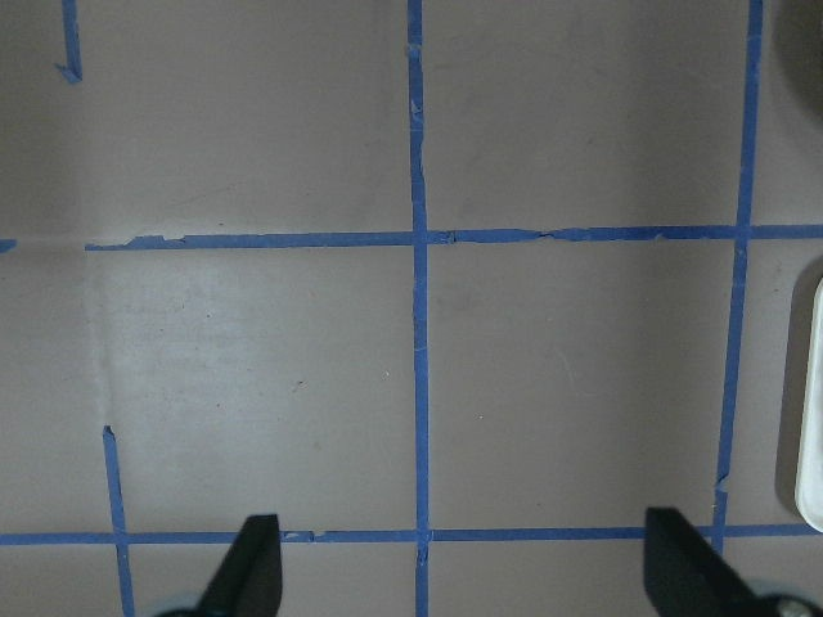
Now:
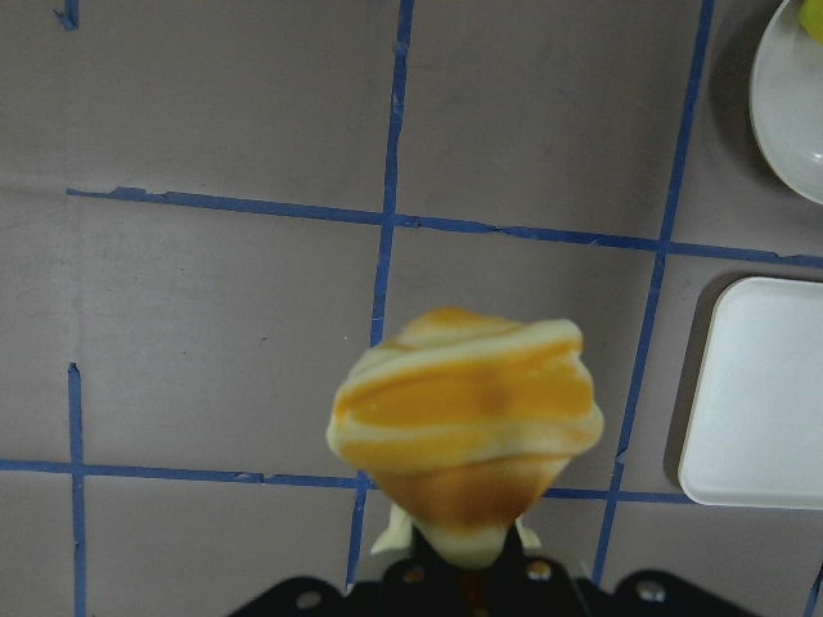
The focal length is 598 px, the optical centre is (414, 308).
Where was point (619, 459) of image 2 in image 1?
[720, 487]
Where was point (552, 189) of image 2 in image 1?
[601, 182]
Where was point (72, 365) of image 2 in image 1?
[106, 428]
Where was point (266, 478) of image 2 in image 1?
[317, 536]
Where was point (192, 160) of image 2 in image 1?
[206, 199]
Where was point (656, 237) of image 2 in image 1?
[732, 222]
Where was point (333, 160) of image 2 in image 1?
[354, 180]
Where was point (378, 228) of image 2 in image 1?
[410, 248]
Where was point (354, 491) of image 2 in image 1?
[414, 545]
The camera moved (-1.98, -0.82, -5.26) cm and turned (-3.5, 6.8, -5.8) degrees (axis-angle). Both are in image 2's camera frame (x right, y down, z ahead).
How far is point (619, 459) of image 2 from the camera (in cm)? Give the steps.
Same point in image 1: (720, 487)
Lens distortion: small
With the camera's turn undone = (720, 487) rotated by (3.5, -6.8, 5.8) degrees = (615, 465)
Disparity in y = 465 - 459 = 6 px, too small to triangulate
Estimated depth ≈ 56.2 cm
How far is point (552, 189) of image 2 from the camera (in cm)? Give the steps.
Same point in image 1: (601, 182)
Lens distortion: small
With the camera's turn undone = (601, 182) rotated by (3.5, -6.8, 5.8) degrees = (541, 164)
Disparity in y = 164 - 189 = -25 px
Pixels from centre = 164 - 308 = -144 px
Depth = (focal length * move down - pixels from centre * move ahead) / disparity = (598 * (-0.82) - (-144) * (-5.26)) / (-25) = (-490.36 - 757.44) / (-25) = -1247.8 / (-25) = 49.9 cm
